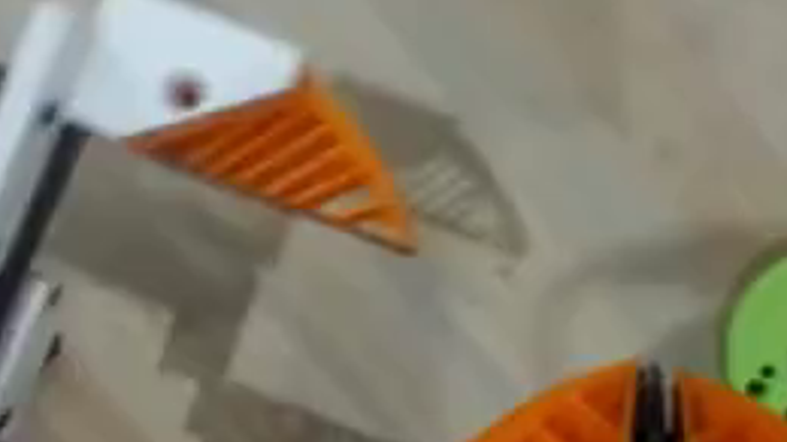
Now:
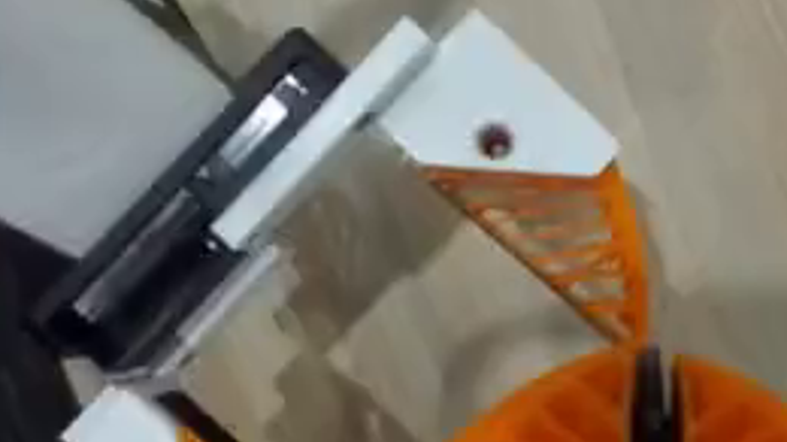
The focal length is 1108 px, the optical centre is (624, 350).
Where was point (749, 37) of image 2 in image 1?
out of view
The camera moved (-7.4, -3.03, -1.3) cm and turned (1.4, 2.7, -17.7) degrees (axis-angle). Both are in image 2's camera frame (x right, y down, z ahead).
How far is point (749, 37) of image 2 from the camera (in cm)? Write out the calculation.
Same point in image 1: out of view, so can't triangulate
Depth by eye: about 45.9 cm
